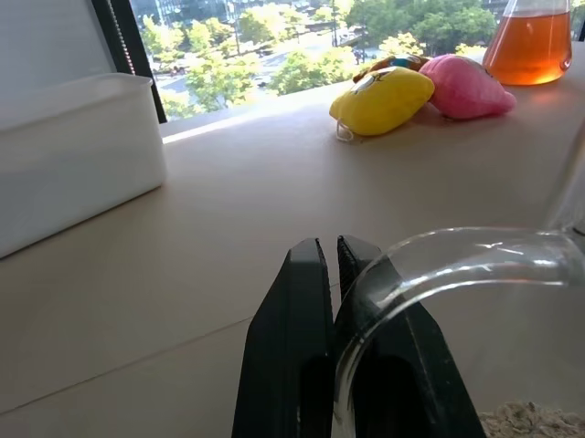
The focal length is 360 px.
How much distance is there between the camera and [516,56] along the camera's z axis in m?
0.448

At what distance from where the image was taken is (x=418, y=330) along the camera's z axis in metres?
0.065

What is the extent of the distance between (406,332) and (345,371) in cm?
1.4

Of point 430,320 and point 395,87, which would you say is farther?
point 395,87

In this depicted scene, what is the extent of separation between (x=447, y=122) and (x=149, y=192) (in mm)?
311

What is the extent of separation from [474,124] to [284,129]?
206 millimetres

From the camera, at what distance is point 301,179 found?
0.317 m

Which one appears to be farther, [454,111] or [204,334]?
[454,111]

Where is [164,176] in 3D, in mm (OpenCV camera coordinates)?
(-117, -39, 331)

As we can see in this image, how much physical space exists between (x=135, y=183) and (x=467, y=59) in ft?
1.169

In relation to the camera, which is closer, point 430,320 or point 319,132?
point 430,320

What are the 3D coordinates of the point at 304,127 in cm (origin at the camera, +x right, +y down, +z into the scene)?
(1.4, -10.8, 42.7)

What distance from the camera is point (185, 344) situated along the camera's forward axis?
0.576 ft

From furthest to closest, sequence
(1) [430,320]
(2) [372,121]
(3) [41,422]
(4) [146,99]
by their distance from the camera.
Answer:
(2) [372,121], (4) [146,99], (3) [41,422], (1) [430,320]

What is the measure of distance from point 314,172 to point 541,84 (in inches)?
13.76

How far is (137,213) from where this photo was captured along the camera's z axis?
300 mm

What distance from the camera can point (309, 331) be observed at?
0.063m

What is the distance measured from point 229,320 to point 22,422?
0.094m

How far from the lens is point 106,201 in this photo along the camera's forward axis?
295 mm

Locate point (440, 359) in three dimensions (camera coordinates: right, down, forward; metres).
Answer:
(0.025, 0.024, 0.061)

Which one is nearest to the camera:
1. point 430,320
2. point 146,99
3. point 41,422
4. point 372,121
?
point 430,320

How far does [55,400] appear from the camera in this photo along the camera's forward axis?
6.16 inches

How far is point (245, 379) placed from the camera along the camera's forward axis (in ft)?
0.194
